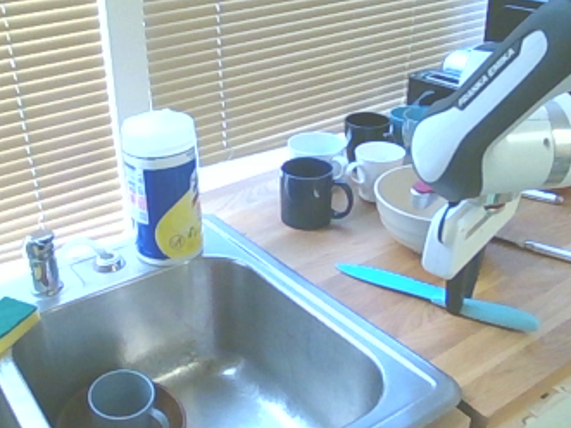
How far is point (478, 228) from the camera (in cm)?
80.7
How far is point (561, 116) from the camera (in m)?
0.659
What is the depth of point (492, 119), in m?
0.592
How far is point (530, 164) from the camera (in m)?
0.651
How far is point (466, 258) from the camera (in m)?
0.800
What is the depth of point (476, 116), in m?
0.609
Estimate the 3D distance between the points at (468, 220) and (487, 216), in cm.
7.2
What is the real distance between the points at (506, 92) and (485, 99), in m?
0.025
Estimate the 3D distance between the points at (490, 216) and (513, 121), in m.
0.280
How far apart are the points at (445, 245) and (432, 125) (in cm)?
16.9
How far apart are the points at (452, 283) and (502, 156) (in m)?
0.274
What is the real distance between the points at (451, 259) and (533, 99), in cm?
26.3
